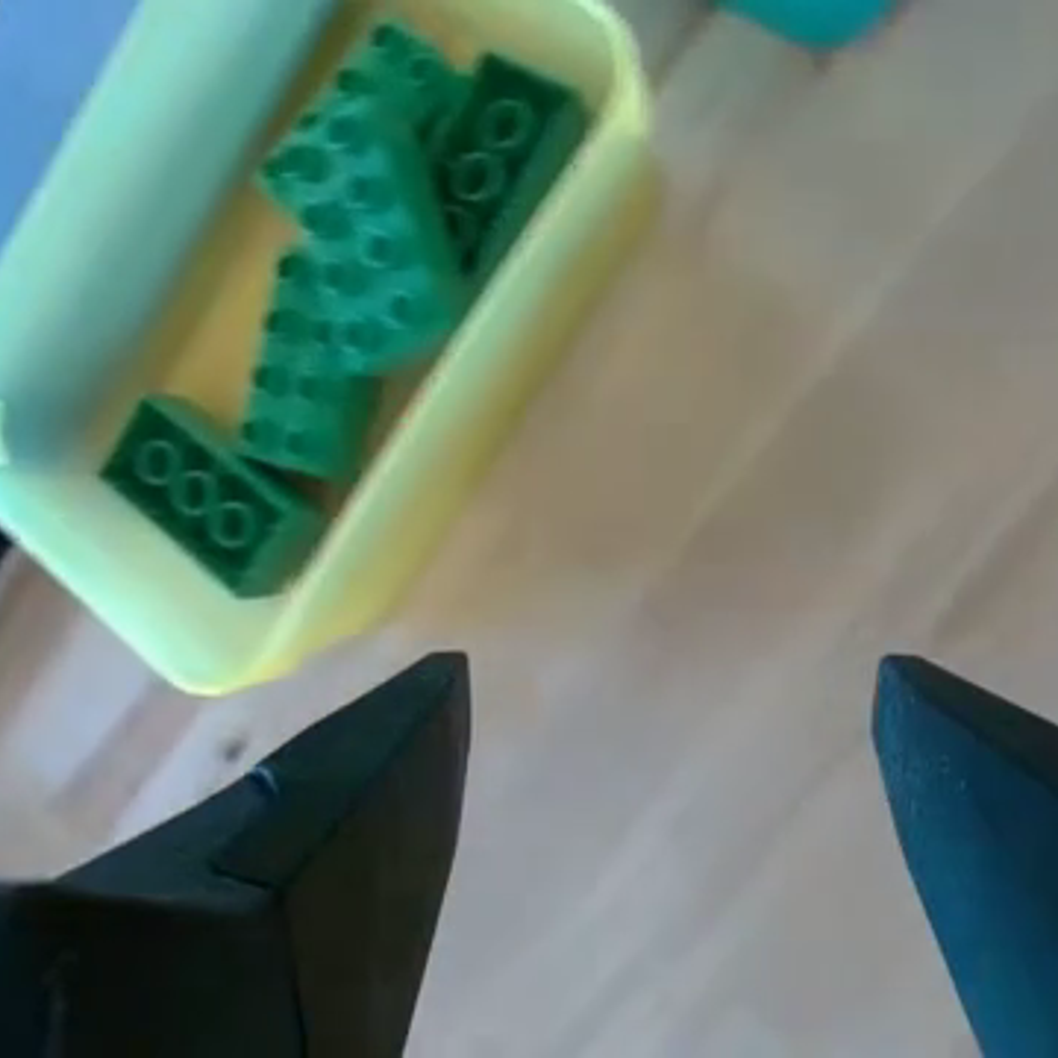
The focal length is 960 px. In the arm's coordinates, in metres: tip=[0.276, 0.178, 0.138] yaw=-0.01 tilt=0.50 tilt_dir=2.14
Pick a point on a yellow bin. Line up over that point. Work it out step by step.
Yellow bin: at (512, 386)
Where the gripper would land: (805, 644)
Gap right in the picture ≈ -0.073 m
Gap up in the picture ≈ 0.068 m
Picture right, in the arm's axes = (cos(yaw), sin(yaw)) = (cos(-0.01), sin(-0.01)) = (1.000, -0.010)
Picture up, in the arm's axes = (-sin(yaw), cos(yaw)) = (0.010, 1.000)
Move = gap right * picture right + gap up * picture up = -0.073 * (1.000, -0.010) + 0.068 * (0.010, 1.000) = (-0.072, 0.069) m
New position = tip + move = (0.276, 0.178) + (-0.072, 0.069) = (0.204, 0.247) m
Distance to move = sqrt((-0.072)^2 + 0.069^2) = 0.100 m
Lined up to begin with (within 0.02 m)? 0.100 >= 0.02, so no
